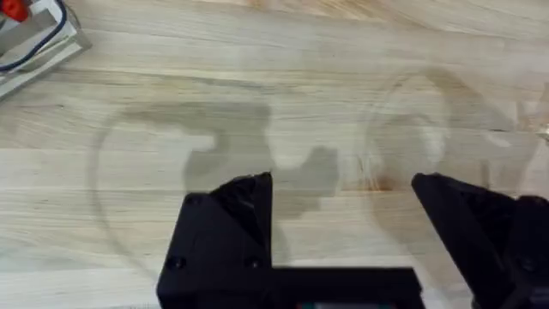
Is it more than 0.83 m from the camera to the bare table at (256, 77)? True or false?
false

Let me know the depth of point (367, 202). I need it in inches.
Somewhere near 16.9 in.

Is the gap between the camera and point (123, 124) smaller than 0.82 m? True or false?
true

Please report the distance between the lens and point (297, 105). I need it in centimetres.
Point (297, 105) sits about 40.6 cm away.

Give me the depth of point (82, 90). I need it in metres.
0.357 m from the camera.

